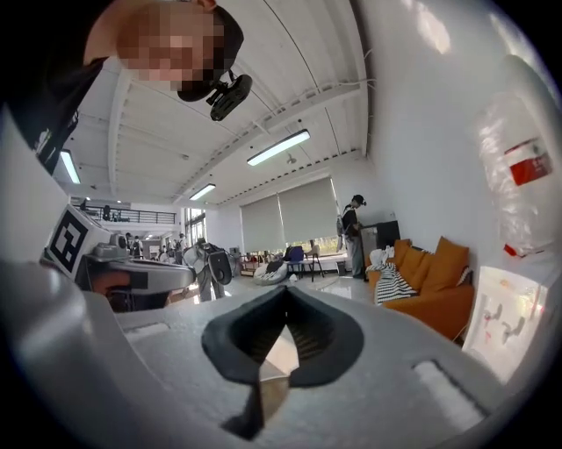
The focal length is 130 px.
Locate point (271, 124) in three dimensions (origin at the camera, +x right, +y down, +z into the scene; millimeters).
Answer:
(-199, -1466, 1785)

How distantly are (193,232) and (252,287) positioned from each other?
337.0cm

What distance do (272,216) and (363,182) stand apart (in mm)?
2870

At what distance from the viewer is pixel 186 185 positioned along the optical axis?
3.108 meters

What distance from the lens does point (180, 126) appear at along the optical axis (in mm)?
1475

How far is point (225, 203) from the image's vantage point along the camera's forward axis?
522.6 cm

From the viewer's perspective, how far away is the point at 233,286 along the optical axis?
3.243m

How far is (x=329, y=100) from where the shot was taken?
136.0 centimetres

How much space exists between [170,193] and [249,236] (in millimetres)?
3070

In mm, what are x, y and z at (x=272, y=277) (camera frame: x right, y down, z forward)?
(-303, 1463, 3181)

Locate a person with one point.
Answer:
(356, 230)

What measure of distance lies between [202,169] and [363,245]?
3776 millimetres

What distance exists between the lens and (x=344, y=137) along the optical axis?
2421mm

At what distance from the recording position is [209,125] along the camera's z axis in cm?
166.1

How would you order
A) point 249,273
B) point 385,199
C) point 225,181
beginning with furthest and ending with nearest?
1. point 249,273
2. point 225,181
3. point 385,199

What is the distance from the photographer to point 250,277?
3962mm

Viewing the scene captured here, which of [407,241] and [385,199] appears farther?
[385,199]

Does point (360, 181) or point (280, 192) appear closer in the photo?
point (360, 181)
